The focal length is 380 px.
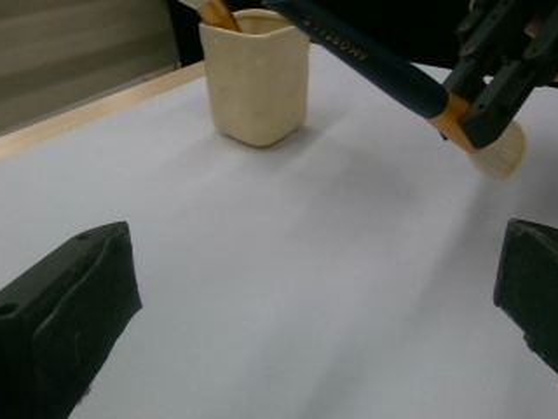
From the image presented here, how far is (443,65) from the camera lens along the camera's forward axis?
0.787m

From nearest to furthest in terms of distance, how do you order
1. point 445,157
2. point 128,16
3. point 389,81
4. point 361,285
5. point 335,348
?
point 389,81 < point 335,348 < point 361,285 < point 445,157 < point 128,16

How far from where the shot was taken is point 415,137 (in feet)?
1.308

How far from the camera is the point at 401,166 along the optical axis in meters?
0.354

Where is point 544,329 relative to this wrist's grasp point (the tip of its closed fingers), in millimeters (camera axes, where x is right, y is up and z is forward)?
(44, -16, -39)

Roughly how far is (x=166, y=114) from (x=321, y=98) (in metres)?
0.191

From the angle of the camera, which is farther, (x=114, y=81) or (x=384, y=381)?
(x=114, y=81)

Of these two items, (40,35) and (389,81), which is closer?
(389,81)

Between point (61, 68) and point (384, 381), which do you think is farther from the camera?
point (61, 68)

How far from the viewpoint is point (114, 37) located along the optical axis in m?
1.543

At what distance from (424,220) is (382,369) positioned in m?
0.133

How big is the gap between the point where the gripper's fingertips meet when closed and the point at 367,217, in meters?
0.194

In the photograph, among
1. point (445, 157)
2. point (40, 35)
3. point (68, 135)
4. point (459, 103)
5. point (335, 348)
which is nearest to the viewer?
point (459, 103)

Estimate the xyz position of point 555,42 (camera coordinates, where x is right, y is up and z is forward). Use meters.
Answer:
(0.131, 0.079, 0.178)

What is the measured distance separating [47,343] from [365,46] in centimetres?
14.6

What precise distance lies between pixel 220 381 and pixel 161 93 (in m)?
0.456

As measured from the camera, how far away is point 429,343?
0.213m

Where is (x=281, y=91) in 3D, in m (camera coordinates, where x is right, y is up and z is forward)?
(0.002, 0.109, 0.350)

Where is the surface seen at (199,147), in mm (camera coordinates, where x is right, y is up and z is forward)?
(-81, 63, 385)

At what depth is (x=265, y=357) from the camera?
8.17 inches

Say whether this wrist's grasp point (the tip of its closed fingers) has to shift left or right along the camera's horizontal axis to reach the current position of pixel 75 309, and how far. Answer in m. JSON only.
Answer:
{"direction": "left", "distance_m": 0.046}

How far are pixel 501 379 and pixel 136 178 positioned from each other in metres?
0.308

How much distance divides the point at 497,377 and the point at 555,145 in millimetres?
291

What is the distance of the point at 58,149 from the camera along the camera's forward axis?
1.263 feet

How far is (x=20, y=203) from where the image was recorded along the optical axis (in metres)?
0.315

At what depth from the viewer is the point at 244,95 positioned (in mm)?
343

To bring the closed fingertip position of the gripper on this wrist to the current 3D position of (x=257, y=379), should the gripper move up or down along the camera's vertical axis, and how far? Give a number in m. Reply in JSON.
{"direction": "down", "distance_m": 0.081}
